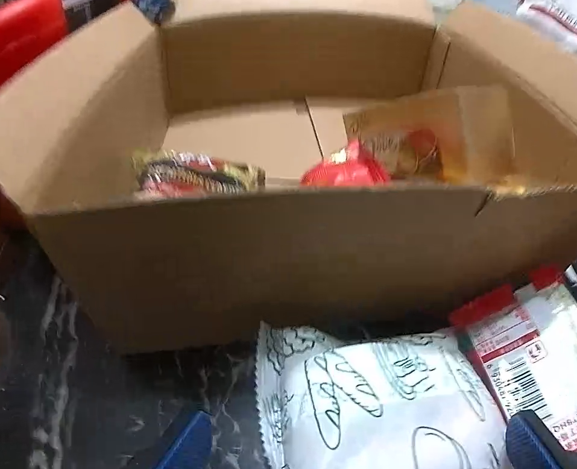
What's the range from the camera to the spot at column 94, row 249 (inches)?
Around 4.1 inches
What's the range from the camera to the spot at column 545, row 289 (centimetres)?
Around 13.0 centimetres
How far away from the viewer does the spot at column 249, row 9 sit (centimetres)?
Around 26.3 centimetres
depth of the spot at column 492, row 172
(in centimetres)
Around 14.9 centimetres
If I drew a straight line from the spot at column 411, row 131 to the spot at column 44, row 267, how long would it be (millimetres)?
Around 224 millimetres
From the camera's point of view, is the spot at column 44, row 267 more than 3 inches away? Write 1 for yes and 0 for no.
1
